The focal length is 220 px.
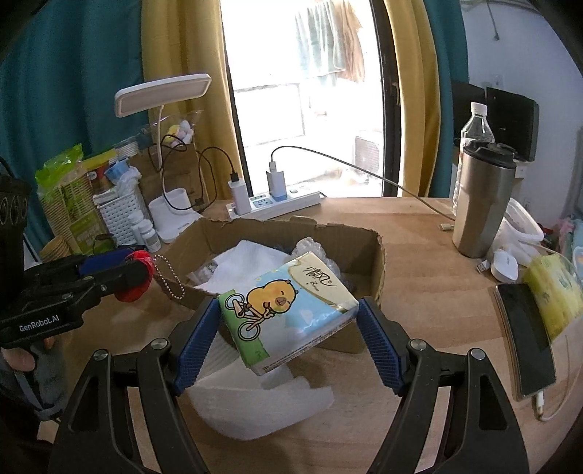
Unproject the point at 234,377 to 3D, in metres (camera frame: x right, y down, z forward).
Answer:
(-0.052, 0.135, 0.184)

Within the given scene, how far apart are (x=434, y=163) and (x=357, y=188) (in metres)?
1.24

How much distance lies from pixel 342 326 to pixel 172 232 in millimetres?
416

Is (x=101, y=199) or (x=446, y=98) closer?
(x=101, y=199)

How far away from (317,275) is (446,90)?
108.4 centimetres

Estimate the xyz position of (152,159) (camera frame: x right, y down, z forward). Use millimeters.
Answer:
(-297, -172, 408)

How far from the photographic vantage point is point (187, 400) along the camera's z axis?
166 mm

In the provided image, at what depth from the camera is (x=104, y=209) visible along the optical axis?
0.35 meters

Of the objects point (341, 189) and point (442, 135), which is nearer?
point (442, 135)

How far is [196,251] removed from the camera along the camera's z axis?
0.33 meters

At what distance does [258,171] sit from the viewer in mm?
2075

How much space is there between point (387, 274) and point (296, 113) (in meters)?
1.82

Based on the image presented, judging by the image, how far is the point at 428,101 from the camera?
0.67 meters

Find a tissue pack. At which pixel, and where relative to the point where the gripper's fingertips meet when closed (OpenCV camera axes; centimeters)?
[288, 310], offset (-0.1, -0.1, -2.3)

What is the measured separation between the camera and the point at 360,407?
149 millimetres

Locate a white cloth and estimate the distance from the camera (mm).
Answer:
(248, 266), 263 mm

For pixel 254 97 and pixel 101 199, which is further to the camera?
pixel 254 97

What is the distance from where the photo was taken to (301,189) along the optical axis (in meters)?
0.47

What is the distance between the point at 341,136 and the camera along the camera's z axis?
1.69 m
